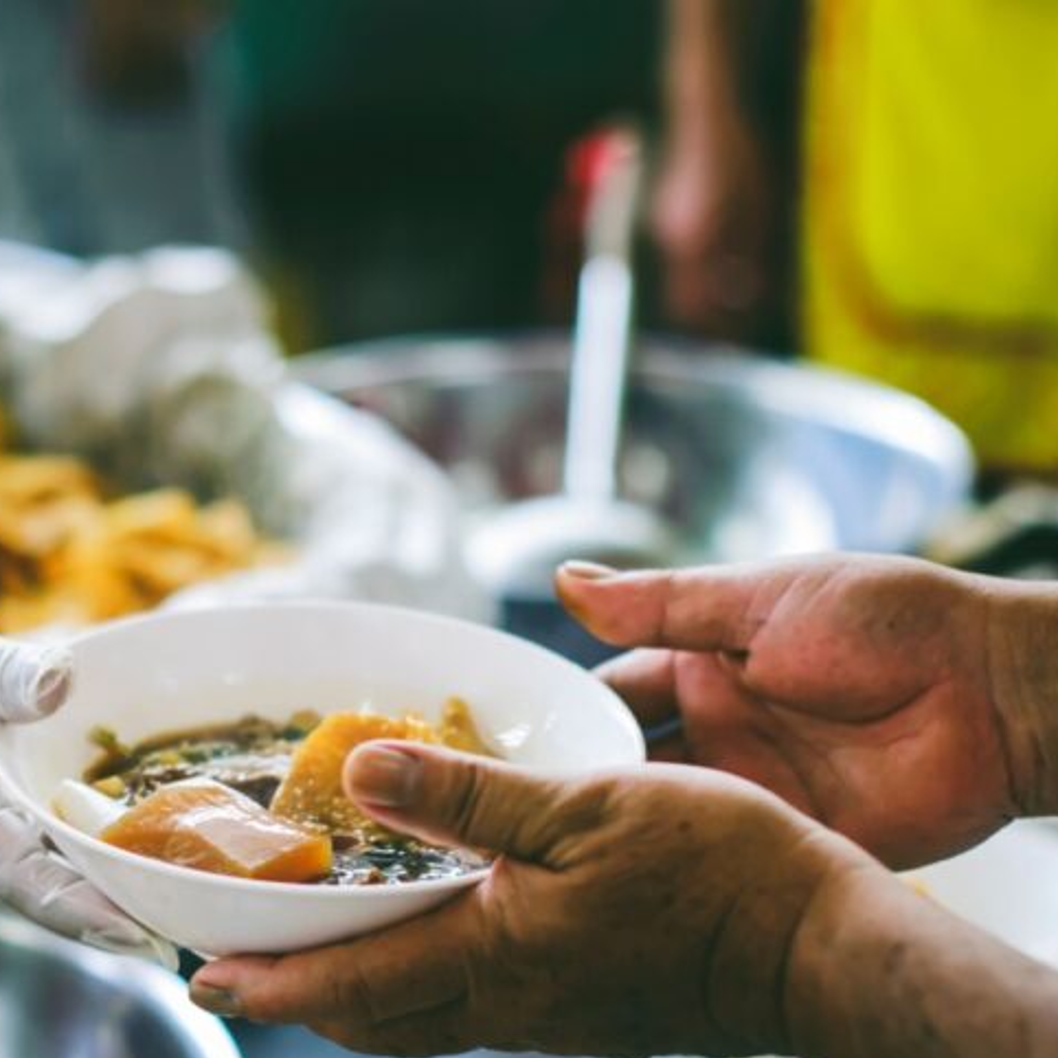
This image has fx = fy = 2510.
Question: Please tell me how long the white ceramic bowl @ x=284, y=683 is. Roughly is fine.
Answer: around 17 cm

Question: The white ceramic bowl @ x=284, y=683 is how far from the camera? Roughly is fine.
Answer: around 70 cm

